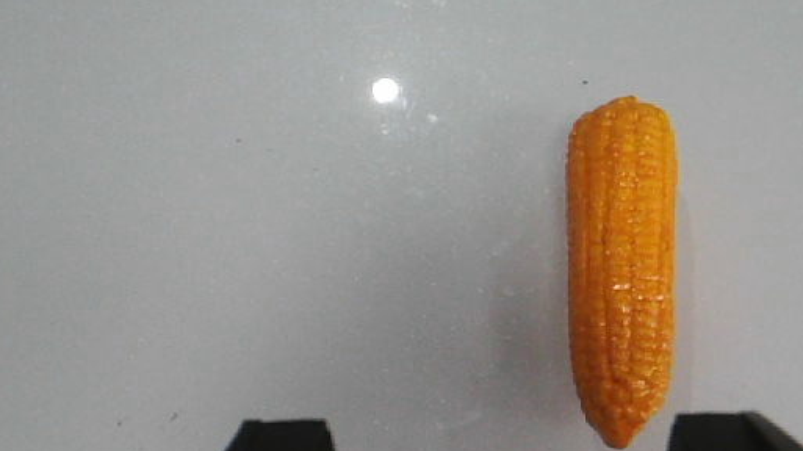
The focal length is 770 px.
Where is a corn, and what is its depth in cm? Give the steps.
Pixel: (622, 144)
Edges: (622, 97), (622, 447)
Apparent span = 447 − 97 = 350 px
Physical span ≈ 13.5 cm
Distance = focal length × physical span / apparent span = 770 × 13.5 / 350 = 29.7 cm
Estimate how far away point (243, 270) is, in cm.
34.0
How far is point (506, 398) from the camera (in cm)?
31.5
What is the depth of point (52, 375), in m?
0.333
